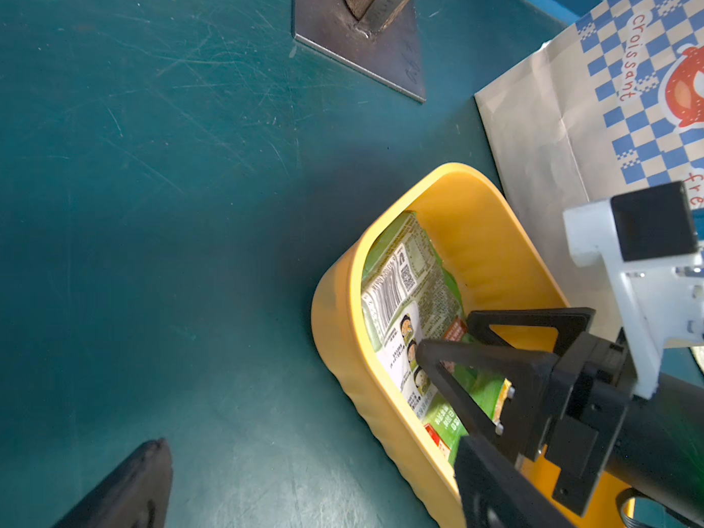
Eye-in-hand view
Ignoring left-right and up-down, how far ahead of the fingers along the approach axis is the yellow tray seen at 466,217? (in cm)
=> 15.5 cm.
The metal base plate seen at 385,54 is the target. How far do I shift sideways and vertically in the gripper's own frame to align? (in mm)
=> 60 mm to the right, 92 mm up.
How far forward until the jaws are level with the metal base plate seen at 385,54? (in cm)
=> 27.4 cm.
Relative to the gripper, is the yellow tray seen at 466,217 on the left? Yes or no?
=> No.
